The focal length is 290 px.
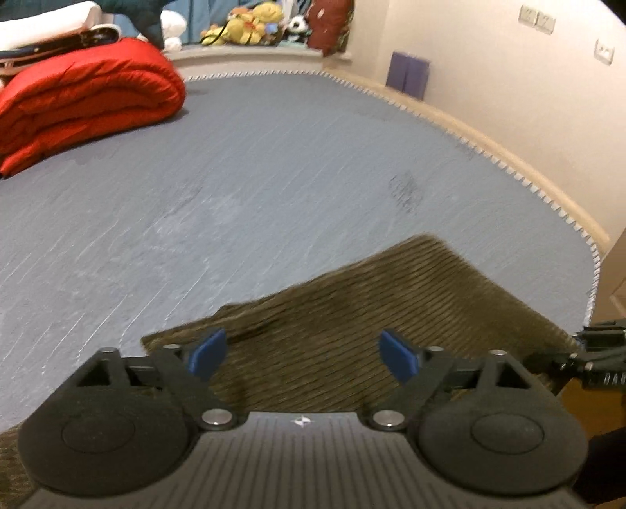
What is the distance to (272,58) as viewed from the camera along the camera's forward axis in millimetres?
1175

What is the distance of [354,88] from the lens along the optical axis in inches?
46.14

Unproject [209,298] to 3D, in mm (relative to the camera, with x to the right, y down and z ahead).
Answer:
(-105, 40, 305)

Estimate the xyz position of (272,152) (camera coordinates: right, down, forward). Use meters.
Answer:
(-0.068, -0.228, 0.573)

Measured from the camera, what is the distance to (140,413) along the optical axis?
0.056 metres

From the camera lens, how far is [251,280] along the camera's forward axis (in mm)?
331

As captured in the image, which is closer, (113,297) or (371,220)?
(113,297)

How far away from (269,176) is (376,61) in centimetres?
146.7

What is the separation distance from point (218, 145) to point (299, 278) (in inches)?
15.96

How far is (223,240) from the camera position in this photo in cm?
37.1

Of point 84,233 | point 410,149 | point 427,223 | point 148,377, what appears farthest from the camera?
point 410,149

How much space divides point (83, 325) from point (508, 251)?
64.8 cm

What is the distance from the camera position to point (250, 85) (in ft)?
3.289

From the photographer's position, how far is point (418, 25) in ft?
3.585

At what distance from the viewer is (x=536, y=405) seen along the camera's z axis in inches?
2.07

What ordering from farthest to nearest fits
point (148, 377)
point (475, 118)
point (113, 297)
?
point (475, 118) > point (113, 297) > point (148, 377)

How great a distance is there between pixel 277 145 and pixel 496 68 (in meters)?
1.154

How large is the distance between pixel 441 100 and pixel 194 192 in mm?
1375

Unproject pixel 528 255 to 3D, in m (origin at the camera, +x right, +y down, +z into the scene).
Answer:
(0.427, -0.012, 0.436)

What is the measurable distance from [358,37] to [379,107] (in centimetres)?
73.3

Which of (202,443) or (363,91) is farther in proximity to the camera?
(363,91)

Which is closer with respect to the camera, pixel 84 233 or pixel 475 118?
pixel 84 233

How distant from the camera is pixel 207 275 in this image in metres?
0.327
